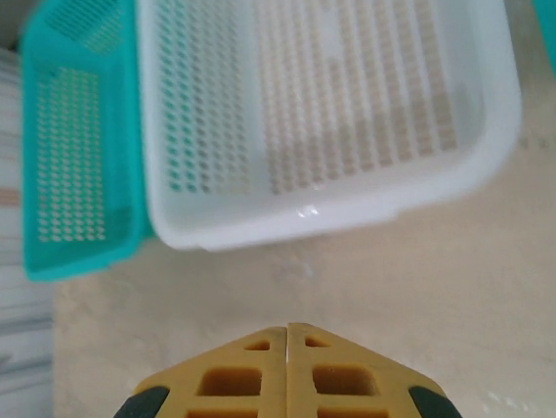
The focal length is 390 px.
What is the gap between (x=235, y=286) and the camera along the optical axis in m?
0.397

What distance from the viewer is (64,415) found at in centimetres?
62.0

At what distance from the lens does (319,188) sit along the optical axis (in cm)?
33.3

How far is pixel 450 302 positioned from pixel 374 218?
11.7 cm

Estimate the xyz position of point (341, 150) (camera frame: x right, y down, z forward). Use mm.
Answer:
(53, -49, 320)

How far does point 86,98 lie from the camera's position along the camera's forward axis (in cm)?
56.4

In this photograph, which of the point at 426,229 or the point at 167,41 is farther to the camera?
the point at 167,41

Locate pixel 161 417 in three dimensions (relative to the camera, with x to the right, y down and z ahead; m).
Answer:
(-0.017, 0.031, 0.057)

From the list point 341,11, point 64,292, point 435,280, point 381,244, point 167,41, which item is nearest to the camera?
point 435,280

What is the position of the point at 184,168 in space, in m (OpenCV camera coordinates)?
(-0.083, -0.036, 0.344)

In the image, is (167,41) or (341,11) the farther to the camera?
(167,41)

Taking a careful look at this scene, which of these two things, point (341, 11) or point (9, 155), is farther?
point (9, 155)

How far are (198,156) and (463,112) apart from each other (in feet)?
0.735

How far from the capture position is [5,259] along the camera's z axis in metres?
0.683

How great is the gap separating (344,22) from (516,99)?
8.15 inches

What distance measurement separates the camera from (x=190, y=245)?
0.282 m

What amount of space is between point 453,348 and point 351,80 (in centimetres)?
21.8

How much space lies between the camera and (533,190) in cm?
23.9

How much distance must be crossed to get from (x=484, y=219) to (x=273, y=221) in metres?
0.144

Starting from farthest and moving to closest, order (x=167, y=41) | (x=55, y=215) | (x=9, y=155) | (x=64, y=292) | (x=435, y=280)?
1. (x=9, y=155)
2. (x=64, y=292)
3. (x=55, y=215)
4. (x=167, y=41)
5. (x=435, y=280)

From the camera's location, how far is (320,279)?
0.334 meters

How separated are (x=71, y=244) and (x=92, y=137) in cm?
15.7

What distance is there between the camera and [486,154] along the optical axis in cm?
16.3
